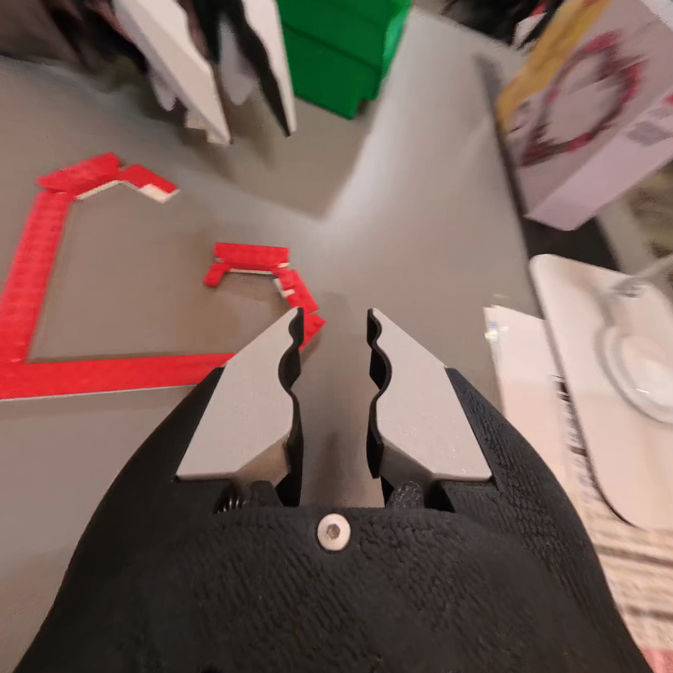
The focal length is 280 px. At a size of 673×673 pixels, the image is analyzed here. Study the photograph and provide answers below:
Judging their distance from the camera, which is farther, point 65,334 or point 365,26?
point 365,26

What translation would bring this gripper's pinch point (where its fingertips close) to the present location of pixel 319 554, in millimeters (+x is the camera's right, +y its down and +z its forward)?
(-2, 50, -106)

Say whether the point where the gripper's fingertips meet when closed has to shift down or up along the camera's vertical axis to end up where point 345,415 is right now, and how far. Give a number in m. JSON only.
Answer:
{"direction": "down", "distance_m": 0.061}

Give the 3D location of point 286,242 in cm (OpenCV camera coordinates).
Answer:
(-3.8, -7.1, 21.3)

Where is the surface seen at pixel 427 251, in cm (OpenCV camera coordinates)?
(7.9, -7.4, 24.6)

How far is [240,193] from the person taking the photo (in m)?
0.221

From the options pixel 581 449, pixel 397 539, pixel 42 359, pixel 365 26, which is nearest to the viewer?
pixel 397 539

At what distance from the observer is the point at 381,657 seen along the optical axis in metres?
0.038

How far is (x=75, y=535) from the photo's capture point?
0.395 ft

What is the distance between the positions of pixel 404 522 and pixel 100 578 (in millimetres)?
53

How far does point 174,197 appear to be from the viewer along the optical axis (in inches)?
8.02

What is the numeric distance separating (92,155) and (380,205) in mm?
221

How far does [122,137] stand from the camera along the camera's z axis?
21.5 cm

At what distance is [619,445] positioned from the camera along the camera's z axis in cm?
20.4

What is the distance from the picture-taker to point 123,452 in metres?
0.136

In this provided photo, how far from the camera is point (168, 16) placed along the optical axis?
0.404 ft

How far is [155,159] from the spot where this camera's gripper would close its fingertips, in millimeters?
192

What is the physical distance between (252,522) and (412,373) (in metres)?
0.061

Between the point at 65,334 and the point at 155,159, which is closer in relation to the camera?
the point at 65,334

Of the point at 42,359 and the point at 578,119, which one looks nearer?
the point at 42,359

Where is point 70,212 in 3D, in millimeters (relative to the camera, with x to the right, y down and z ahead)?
(-169, -79, 179)

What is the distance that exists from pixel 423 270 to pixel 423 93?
29.7 cm

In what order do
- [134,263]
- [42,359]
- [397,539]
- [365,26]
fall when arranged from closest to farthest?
1. [397,539]
2. [42,359]
3. [134,263]
4. [365,26]

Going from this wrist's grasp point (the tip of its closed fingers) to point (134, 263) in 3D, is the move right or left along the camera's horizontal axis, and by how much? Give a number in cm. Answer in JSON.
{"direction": "left", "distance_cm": 12.6}

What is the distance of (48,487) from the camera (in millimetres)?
125

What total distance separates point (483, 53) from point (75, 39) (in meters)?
0.594

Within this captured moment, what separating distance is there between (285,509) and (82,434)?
0.457 feet
